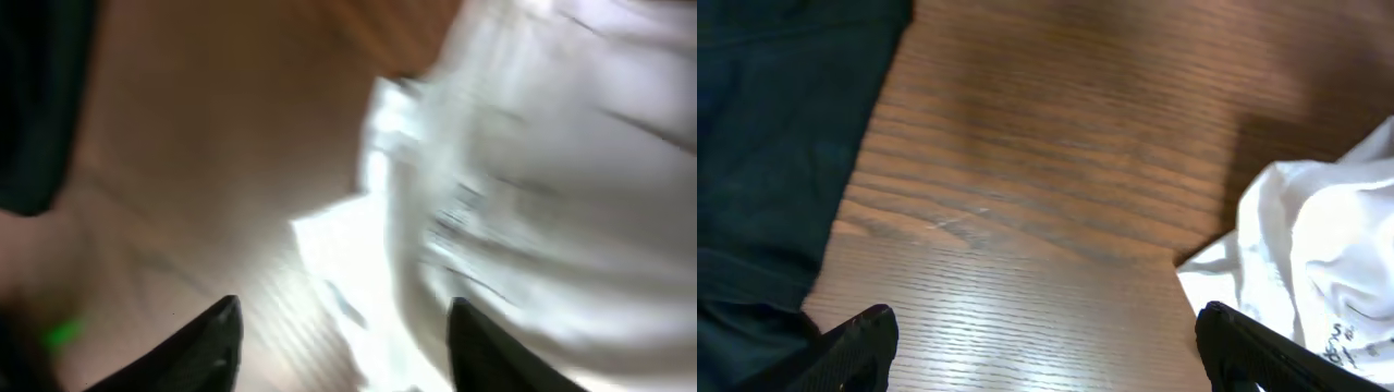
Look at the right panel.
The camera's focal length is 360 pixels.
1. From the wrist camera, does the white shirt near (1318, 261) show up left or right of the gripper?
right
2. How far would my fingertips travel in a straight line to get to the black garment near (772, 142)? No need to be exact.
0.20 m
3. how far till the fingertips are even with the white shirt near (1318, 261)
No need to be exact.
0.08 m
